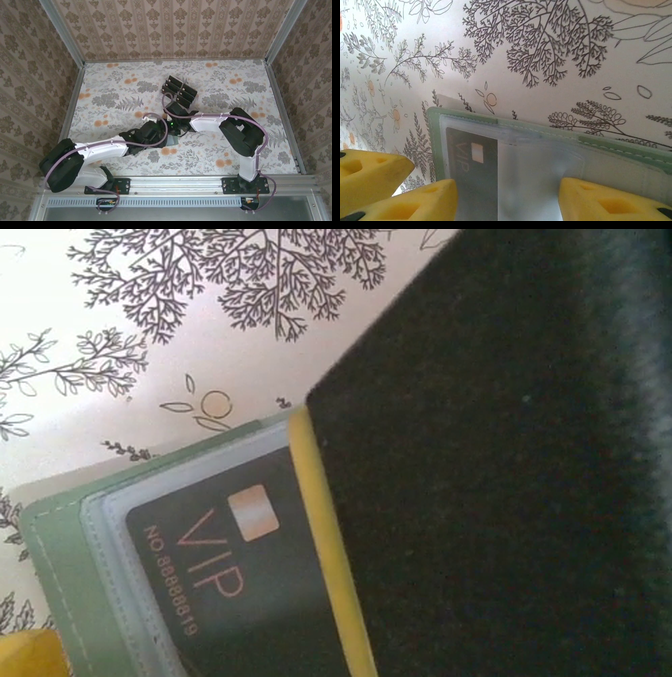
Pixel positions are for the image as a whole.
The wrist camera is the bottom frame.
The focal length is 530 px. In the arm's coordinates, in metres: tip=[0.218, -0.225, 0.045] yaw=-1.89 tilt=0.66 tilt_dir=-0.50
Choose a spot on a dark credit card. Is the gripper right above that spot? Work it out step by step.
Dark credit card: at (243, 605)
Spot straight below the gripper: (325, 650)
Offset right in the image ≈ -0.015 m
Offset up in the image ≈ 0.007 m
Image right, in the arm's axes = (cos(yaw), sin(yaw)) = (cos(-1.89), sin(-1.89)) = (-0.314, -0.949)
Image up, in the arm's axes = (-sin(yaw), cos(yaw)) = (0.949, -0.314)
Move = offset right · image right + offset up · image up = -0.015 · (-0.314, -0.949) + 0.007 · (0.949, -0.314) = (0.011, 0.012) m
Goal = tip + move = (0.218, -0.225) + (0.011, 0.012) = (0.229, -0.213) m
Length of the move = √(0.011² + 0.012²) = 0.016 m
Lined up (within 0.02 m)? 0.016 < 0.02, so yes
